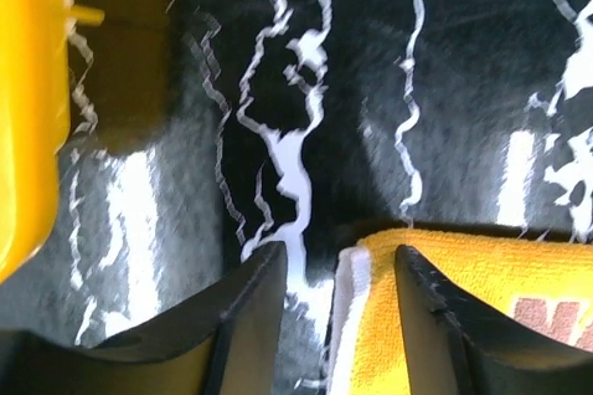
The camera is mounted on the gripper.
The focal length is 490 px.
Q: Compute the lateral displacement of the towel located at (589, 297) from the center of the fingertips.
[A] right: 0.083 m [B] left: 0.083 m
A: [A] right: 0.083 m
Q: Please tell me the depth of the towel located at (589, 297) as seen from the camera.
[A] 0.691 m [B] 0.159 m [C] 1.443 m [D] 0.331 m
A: [B] 0.159 m
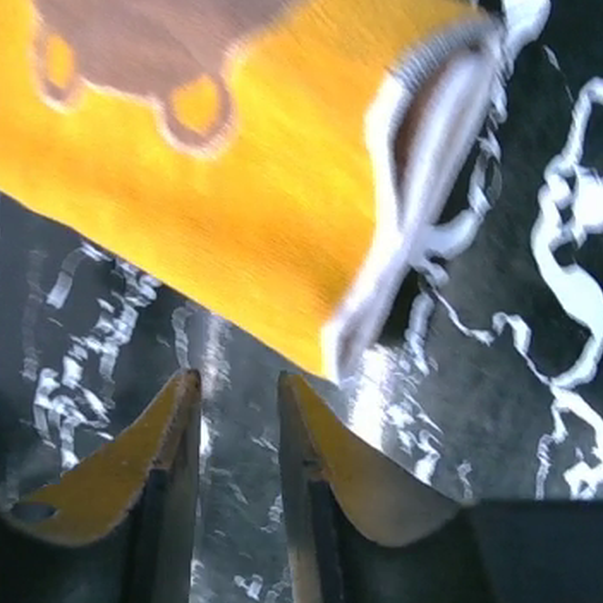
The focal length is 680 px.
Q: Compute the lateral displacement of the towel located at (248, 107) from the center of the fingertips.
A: Right: 0.003 m
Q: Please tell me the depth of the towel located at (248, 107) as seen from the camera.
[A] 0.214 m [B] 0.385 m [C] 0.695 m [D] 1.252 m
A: [A] 0.214 m
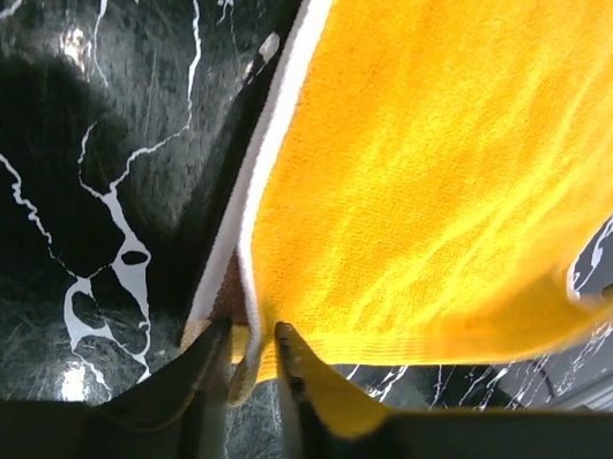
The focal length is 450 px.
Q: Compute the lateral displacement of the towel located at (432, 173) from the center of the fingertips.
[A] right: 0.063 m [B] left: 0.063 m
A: [A] right: 0.063 m
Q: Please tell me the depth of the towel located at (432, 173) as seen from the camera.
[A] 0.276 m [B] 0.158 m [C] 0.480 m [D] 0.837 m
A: [B] 0.158 m
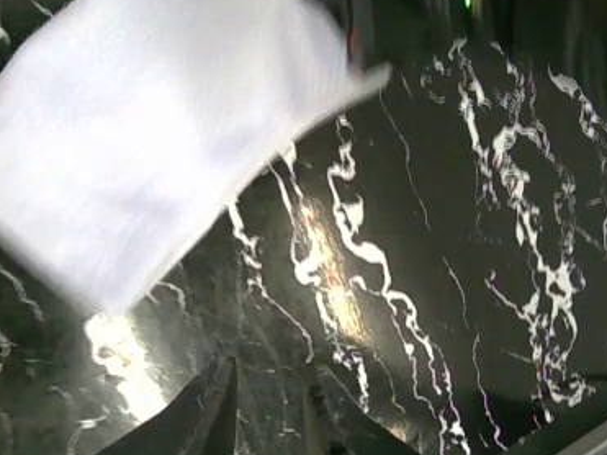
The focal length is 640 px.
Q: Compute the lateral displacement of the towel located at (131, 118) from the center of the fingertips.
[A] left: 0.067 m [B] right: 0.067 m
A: [A] left: 0.067 m
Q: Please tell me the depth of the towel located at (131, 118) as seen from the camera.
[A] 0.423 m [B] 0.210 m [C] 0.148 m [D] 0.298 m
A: [D] 0.298 m
